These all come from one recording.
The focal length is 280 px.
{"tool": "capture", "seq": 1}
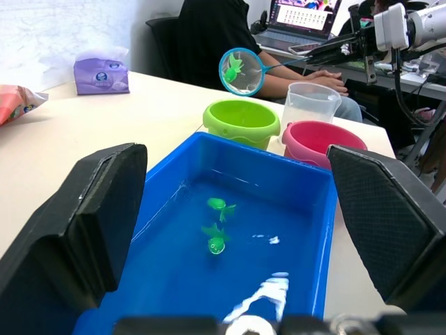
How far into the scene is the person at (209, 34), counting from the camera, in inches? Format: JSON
{"result_in": 37.9}
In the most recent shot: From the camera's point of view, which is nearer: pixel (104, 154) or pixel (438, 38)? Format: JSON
{"result": "pixel (104, 154)"}
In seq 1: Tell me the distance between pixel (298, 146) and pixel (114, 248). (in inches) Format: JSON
{"result_in": 12.4}
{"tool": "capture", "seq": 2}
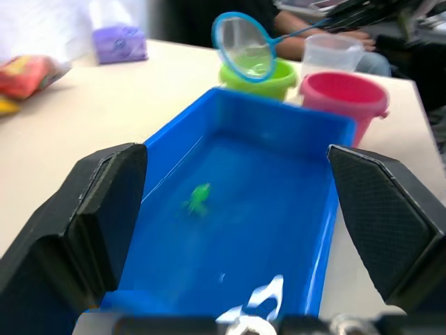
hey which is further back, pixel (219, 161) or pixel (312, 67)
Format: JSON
{"result": "pixel (312, 67)"}
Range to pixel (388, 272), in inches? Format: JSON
{"result_in": 2.6}
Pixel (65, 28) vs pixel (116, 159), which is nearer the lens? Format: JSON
{"result": "pixel (116, 159)"}
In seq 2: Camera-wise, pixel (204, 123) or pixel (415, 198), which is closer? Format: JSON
{"result": "pixel (415, 198)"}
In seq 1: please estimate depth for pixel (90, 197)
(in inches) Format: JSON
{"result_in": 2.4}
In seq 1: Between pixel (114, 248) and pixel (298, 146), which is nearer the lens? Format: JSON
{"result": "pixel (114, 248)"}
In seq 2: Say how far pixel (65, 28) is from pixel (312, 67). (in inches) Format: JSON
{"result_in": 23.8}
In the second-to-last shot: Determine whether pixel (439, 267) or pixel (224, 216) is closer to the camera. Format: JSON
{"result": "pixel (439, 267)"}
